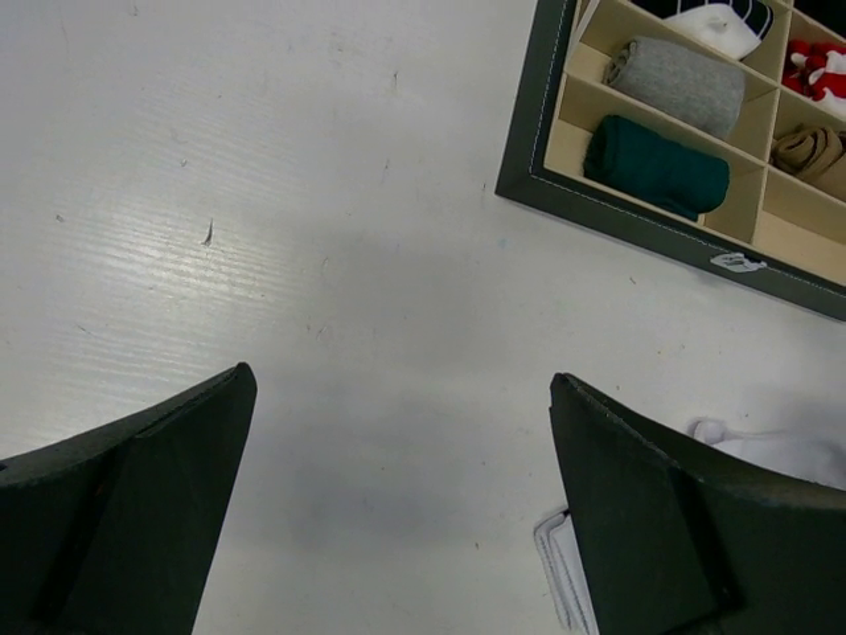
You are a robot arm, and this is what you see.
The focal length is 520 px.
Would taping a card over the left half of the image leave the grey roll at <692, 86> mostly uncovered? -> yes
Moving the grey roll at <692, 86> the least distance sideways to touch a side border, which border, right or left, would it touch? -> right
